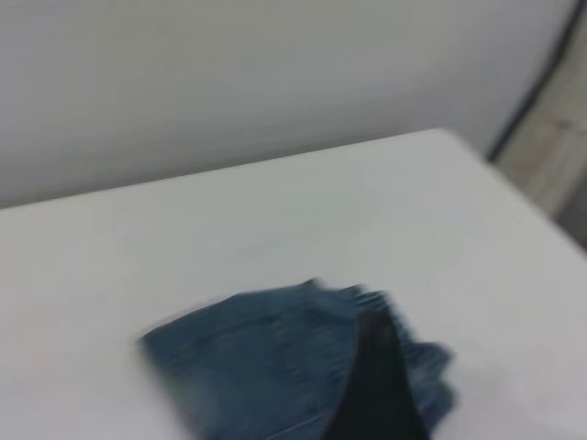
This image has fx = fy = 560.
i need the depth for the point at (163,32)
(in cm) Close to 67.0 cm.
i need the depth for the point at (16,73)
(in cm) The depth is 61.9 cm.
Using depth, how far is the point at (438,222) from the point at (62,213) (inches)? Approximately 19.1 in.
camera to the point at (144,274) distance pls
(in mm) The camera is 610 mm from the point at (144,274).
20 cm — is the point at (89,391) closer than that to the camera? nope
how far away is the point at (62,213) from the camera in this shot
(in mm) Depth: 646 mm.
